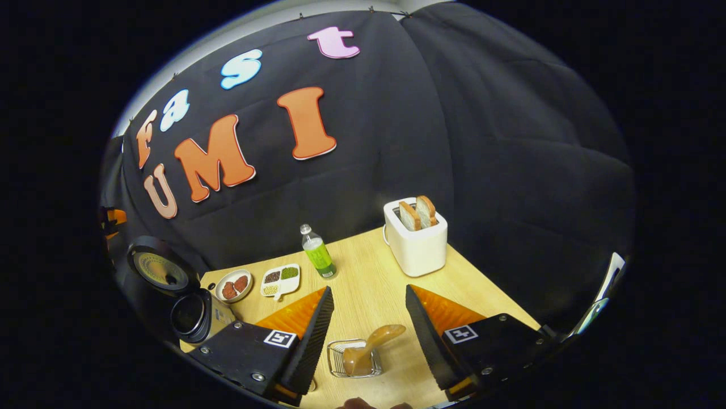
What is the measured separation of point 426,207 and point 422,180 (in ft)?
1.271

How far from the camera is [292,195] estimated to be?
655 millimetres

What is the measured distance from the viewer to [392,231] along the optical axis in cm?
48.9

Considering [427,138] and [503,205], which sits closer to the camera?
[503,205]

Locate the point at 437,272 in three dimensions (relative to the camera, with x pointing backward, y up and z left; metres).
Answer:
(-0.444, -0.198, -0.201)

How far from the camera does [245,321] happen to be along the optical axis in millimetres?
372

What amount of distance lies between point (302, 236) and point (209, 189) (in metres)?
0.474

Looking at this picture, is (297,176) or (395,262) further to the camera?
(297,176)

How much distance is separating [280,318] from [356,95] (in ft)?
2.412

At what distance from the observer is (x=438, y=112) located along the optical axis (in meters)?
0.652

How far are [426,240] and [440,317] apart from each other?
0.322m

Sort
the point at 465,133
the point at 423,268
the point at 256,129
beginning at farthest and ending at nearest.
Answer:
the point at 465,133
the point at 256,129
the point at 423,268

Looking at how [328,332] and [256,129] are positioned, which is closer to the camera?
[328,332]

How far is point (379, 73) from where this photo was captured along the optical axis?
538 millimetres

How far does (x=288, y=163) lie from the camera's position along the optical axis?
1.984 ft

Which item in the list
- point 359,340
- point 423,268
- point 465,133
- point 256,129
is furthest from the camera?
point 465,133

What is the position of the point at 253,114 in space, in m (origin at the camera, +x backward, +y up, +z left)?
(-0.490, 0.393, 0.405)

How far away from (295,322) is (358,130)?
2.206 feet

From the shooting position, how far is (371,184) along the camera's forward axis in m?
0.719

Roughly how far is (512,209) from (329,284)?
72.9cm

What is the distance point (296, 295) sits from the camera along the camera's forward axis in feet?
1.551

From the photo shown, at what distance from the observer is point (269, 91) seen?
1.539 ft

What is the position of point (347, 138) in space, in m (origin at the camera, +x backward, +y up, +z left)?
(-0.621, 0.294, 0.059)
